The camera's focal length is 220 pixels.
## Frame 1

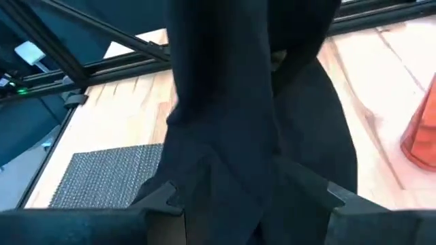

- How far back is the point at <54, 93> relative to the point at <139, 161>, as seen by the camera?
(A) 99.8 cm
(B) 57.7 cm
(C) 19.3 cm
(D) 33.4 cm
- C
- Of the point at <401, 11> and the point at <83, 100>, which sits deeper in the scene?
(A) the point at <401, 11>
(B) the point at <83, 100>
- B
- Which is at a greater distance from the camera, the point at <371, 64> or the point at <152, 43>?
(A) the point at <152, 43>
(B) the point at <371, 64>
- A
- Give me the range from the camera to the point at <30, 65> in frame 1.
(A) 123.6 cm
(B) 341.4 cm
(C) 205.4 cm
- A
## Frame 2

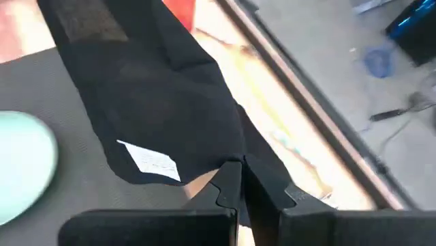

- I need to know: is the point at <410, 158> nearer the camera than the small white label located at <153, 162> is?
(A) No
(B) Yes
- A
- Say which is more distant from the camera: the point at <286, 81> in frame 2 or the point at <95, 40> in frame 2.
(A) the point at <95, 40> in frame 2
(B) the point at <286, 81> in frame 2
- B
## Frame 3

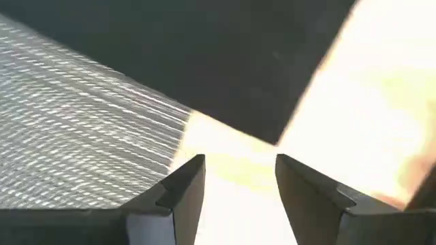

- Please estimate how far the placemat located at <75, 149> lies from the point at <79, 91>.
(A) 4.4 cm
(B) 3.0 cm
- A
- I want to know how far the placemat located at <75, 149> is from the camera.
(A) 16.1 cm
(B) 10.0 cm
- A
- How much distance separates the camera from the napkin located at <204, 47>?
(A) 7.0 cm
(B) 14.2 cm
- B
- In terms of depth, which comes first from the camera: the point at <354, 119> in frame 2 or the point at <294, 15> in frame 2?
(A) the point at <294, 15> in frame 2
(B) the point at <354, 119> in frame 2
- B
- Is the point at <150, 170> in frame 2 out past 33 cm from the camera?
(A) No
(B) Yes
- A
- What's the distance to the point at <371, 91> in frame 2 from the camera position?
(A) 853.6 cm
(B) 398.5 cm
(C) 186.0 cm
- C
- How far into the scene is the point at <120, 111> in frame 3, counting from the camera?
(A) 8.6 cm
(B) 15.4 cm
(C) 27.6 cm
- B
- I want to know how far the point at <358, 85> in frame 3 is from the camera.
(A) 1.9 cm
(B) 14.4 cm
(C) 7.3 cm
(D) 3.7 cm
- B
